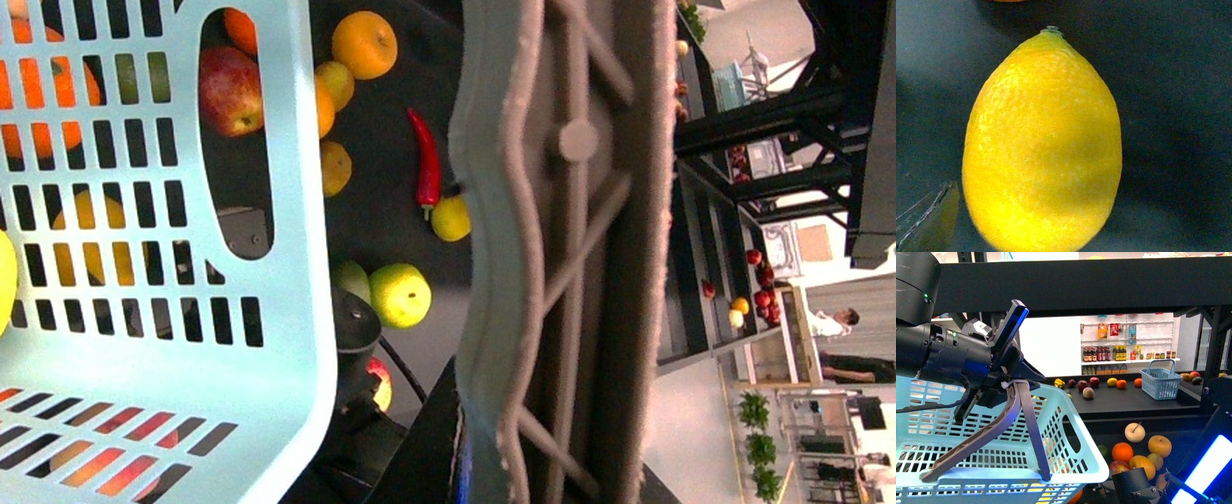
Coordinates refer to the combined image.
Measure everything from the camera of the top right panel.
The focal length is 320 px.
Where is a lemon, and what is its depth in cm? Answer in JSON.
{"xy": [1043, 151], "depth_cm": 10.4}
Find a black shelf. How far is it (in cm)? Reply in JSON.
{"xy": [1194, 86], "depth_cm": 17.7}
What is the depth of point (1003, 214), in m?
0.103
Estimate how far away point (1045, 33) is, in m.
0.135
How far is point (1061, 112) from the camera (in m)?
0.108
